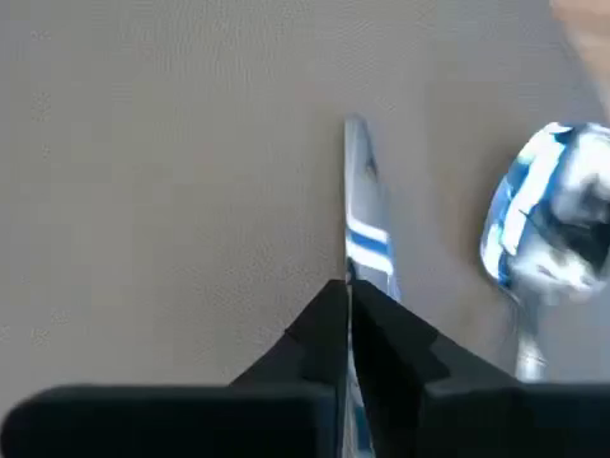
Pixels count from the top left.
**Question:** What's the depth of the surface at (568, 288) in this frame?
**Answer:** 0.130 meters

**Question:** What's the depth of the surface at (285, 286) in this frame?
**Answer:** 0.139 meters

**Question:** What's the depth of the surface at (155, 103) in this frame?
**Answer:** 0.141 meters

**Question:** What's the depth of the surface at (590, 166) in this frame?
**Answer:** 0.124 meters

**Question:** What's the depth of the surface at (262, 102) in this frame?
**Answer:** 0.140 meters

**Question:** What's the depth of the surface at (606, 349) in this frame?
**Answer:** 0.137 meters

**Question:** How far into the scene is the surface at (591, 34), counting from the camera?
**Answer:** 0.138 meters

